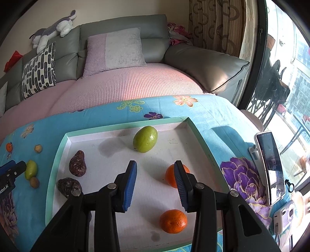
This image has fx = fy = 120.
- How wide is the green fruit at [145, 138] where the fingers would close on it in centimetres?
- roughly 5.2 cm
- Checking: how far is the tray at [58, 153] from my camera right now in centimetres?
- roughly 18.2 cm
- what depth is the green fruit at [145, 138] at
Measure in centimetres.
- roughly 20.6 cm
- I'd like to know the distance between the green fruit at [145, 138] and the tray at [58, 153]. Measure in centimetres.
- roughly 18.6 cm
